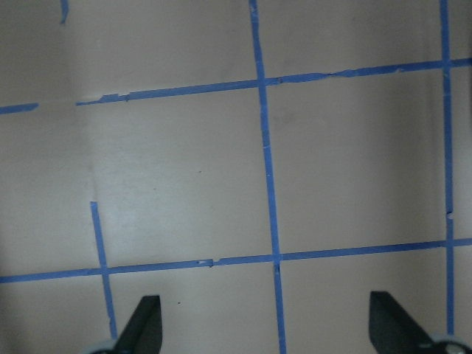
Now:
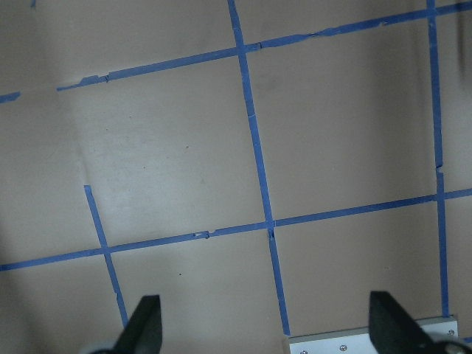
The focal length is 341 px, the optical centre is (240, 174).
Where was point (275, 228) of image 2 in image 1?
[281, 262]
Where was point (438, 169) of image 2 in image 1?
[448, 216]
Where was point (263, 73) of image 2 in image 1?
[282, 106]
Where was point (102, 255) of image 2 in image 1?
[100, 276]
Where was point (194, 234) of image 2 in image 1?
[197, 262]
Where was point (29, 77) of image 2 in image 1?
[50, 89]
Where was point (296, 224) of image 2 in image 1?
[302, 259]
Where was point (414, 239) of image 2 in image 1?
[421, 284]
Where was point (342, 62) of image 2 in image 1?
[359, 102]
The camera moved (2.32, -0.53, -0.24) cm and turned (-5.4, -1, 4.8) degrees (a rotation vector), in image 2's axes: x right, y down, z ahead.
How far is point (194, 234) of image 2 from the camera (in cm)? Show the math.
Match in image 1: (197, 262)
Lens distortion: small
Without the rotation = (197, 262) rotated by (5.4, 1, -4.8) degrees = (210, 231)
Disparity in x = 210 - 194 = 16 px
Pixels from centre = 210 - 240 = -30 px
Depth = (focal length * move right - pixels from centre * move ahead) / disparity = (341 * 2.32 - (-30) * (-0.24)) / 16 = (791.12 - 7.2) / 16 = 783.92 / 16 = 49.0 cm
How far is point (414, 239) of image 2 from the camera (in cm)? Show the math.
Match in image 1: (421, 284)
Lens distortion: small
Without the rotation = (421, 284) rotated by (5.4, 1, -4.8) degrees = (431, 235)
Disparity in x = 431 - 414 = 17 px
Pixels from centre = 431 - 240 = 191 px
Depth = (focal length * move right - pixels from centre * move ahead) / disparity = (341 * 2.32 - 191 * (-0.24)) / 17 = (791.12 - (-45.84)) / 17 = 836.96 / 17 = 49.2 cm
